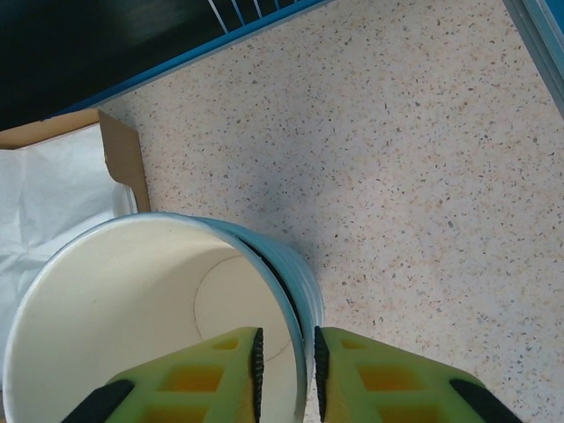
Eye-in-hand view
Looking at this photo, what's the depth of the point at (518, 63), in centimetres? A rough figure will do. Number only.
28

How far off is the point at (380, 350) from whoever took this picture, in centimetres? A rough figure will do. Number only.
8

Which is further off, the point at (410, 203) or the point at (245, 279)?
point at (410, 203)

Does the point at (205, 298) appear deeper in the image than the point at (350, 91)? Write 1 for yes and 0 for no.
0

